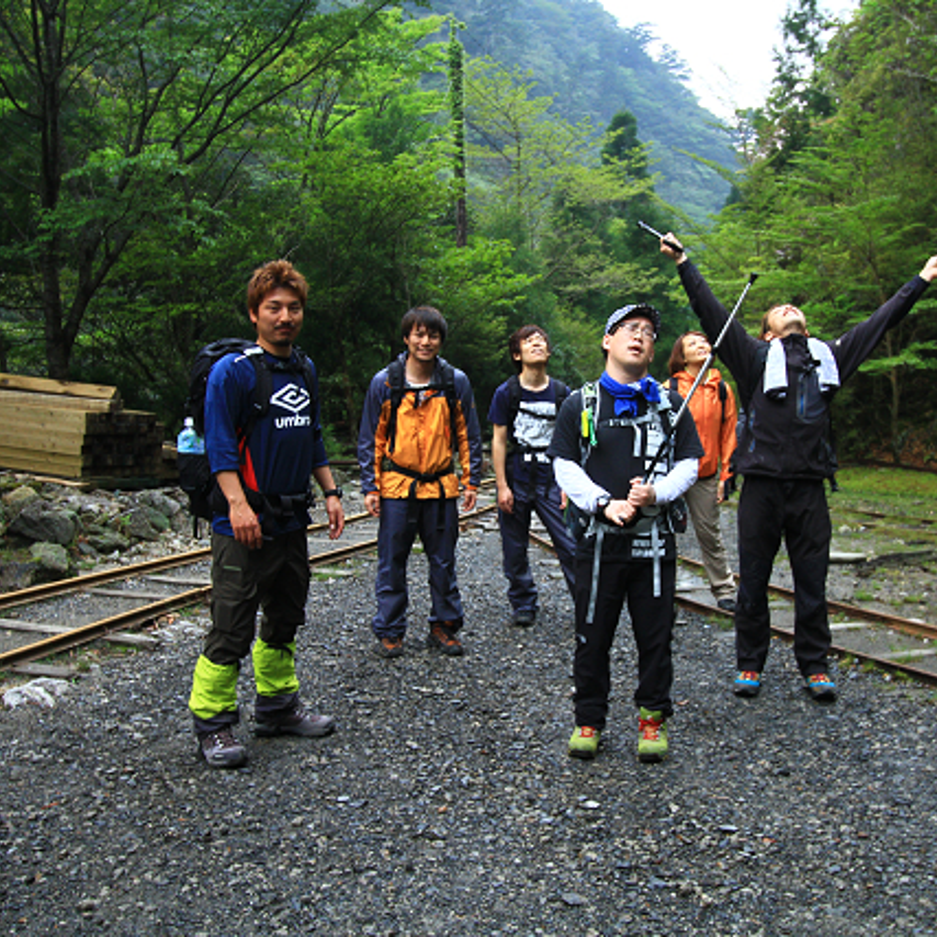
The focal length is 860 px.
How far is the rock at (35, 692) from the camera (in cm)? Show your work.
Endpoints: (3, 693), (67, 692)
Physical size ≈ 33.3 cm
Size in the image = √((67 - 3)² + (693 - 692)²) = 64 px
Distance = focal length · physical size / size in the image = 860 · 33.3 / 64 = 447.5 cm
